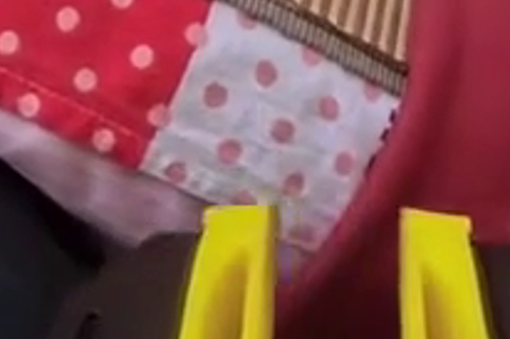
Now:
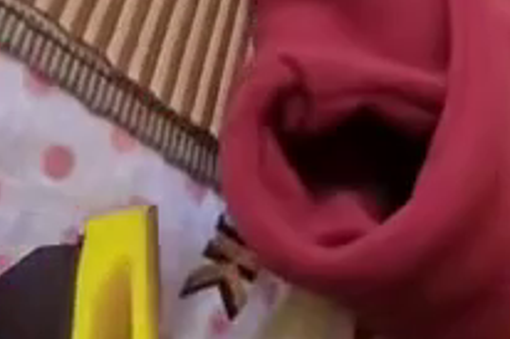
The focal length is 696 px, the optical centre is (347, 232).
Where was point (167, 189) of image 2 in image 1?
[348, 94]
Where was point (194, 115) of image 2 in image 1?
[367, 36]
